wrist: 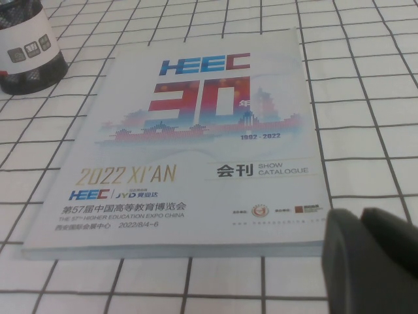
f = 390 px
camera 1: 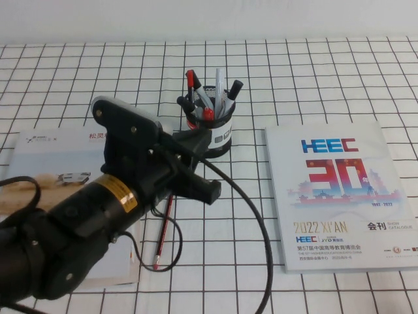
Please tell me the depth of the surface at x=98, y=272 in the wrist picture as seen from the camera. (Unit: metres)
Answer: 0.277 m.
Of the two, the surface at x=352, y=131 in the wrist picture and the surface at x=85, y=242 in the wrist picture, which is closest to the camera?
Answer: The surface at x=85, y=242 in the wrist picture.
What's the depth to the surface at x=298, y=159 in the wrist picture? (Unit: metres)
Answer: 0.315 m.
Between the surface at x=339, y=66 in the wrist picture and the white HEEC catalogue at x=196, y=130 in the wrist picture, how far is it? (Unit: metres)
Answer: 0.175 m.
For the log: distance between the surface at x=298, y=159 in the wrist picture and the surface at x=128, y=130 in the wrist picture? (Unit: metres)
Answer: 0.165 m.
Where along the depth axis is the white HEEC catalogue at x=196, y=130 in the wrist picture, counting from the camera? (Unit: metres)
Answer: 0.365 m.
